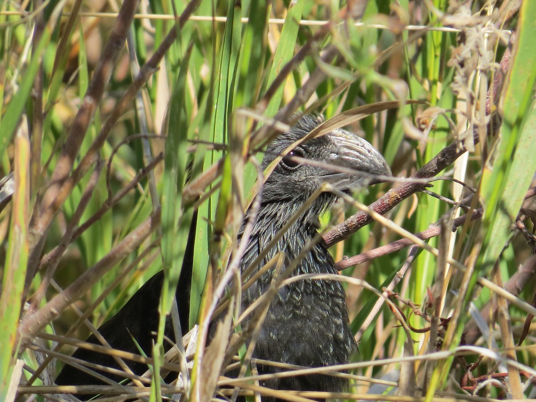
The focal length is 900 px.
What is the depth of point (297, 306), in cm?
41.0
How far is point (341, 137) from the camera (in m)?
0.427
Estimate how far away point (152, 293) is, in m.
0.413
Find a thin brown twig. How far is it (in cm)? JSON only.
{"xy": [423, 171], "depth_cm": 37.7}
